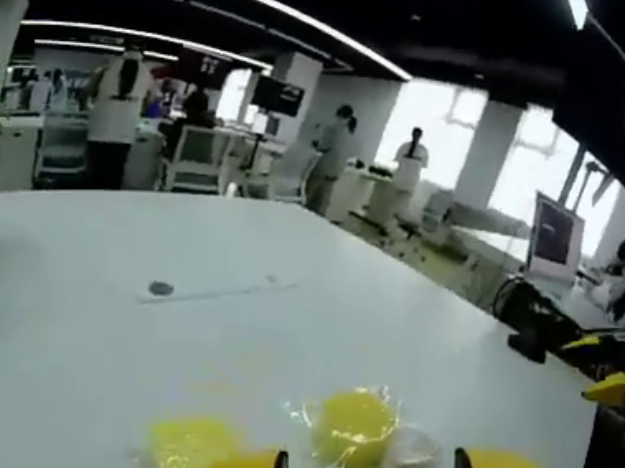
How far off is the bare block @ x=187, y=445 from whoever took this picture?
0.22m.

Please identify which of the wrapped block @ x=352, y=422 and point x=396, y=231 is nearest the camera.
The wrapped block @ x=352, y=422.

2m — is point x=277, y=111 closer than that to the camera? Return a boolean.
False

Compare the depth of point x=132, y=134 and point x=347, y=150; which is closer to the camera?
Point x=132, y=134.

